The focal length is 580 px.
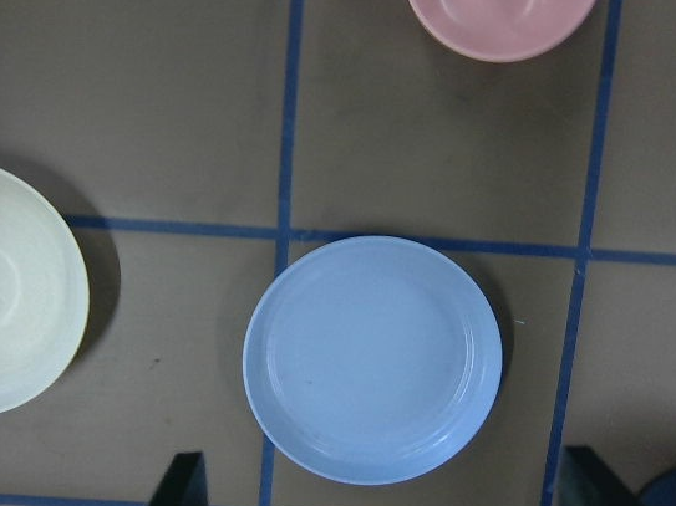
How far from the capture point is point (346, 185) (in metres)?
0.452

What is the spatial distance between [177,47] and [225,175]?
0.101m

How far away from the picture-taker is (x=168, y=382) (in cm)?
47.1

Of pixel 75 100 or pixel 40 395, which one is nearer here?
pixel 75 100

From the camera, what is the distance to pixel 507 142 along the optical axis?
44.9 centimetres

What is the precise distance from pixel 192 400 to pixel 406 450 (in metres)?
0.180

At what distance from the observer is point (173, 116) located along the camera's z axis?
0.441 metres

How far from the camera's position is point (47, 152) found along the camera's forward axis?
442mm

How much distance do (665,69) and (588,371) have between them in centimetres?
24.5

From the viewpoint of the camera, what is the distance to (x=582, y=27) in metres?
0.438

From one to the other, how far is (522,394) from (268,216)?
254 mm

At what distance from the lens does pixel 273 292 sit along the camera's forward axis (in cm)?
44.6

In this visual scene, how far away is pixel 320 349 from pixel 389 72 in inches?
8.79

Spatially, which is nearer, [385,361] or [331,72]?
[331,72]

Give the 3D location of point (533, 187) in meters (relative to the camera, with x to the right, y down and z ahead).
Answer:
(0.153, -0.052, 0.454)

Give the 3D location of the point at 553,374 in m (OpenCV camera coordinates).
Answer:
(0.177, 0.100, 0.477)

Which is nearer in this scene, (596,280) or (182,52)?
(182,52)

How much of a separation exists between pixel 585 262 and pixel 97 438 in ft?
1.385

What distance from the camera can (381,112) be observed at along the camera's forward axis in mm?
444

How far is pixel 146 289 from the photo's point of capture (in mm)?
459

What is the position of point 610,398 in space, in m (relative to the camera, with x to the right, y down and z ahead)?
(0.226, 0.121, 0.480)
